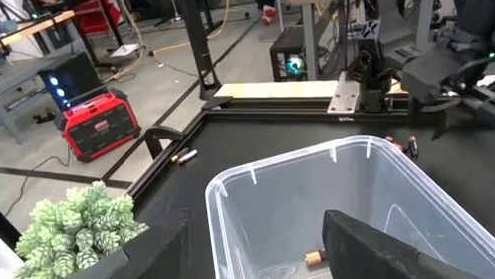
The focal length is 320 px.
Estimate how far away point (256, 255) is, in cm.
38.9
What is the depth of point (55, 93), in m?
3.066
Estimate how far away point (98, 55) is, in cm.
412.0
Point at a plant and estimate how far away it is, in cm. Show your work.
Position in the image: (82, 227)
Endpoints: (18, 253), (133, 204)
Span in the image = √((133 - 18)² + (253 - 204)²) = 125 px
Physical span ≈ 13.9 cm
Distance = focal length · physical span / span in the image = 320 · 13.9 / 125 = 35.6 cm
